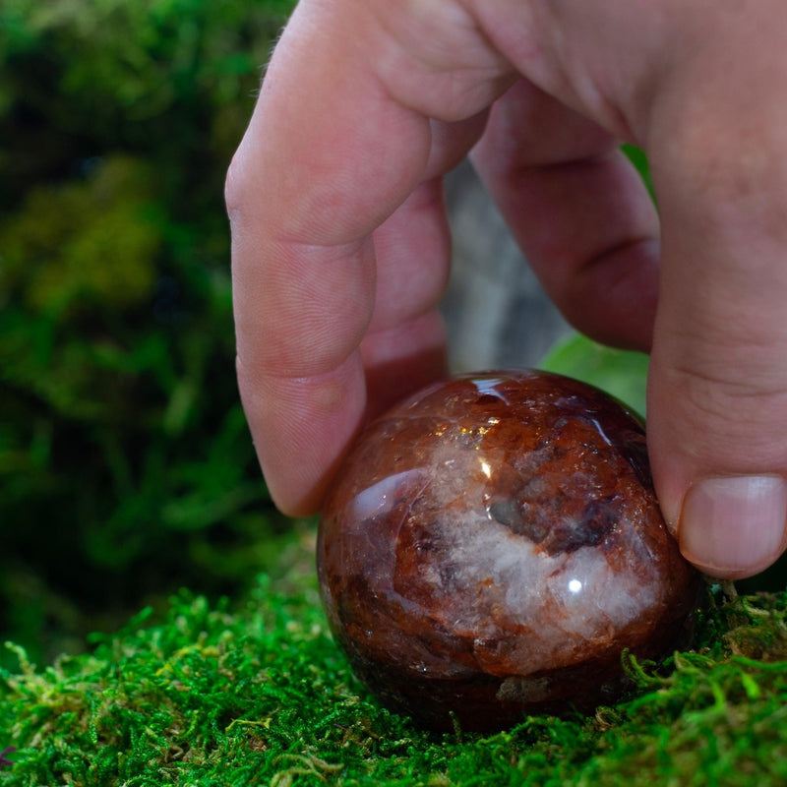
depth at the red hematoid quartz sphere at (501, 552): 18.9 cm.
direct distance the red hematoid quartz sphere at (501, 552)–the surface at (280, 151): 6.7 cm.
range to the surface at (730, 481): 18.9 cm.
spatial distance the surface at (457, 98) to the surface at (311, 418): 5.8 cm.
